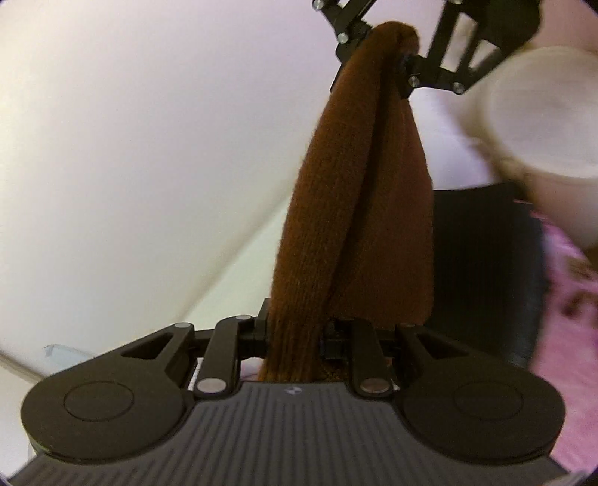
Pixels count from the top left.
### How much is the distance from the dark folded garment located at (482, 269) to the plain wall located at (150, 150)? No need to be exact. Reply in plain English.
It comes to 70cm.

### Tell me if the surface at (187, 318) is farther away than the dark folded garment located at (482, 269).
yes

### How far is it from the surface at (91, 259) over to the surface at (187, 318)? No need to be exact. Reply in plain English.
Close to 37cm.

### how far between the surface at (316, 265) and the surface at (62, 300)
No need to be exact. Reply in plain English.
About 118cm apart.

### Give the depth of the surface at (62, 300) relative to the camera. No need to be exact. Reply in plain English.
80cm from the camera.

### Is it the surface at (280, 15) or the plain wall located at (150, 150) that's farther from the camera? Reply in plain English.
I'd go with the plain wall located at (150, 150).

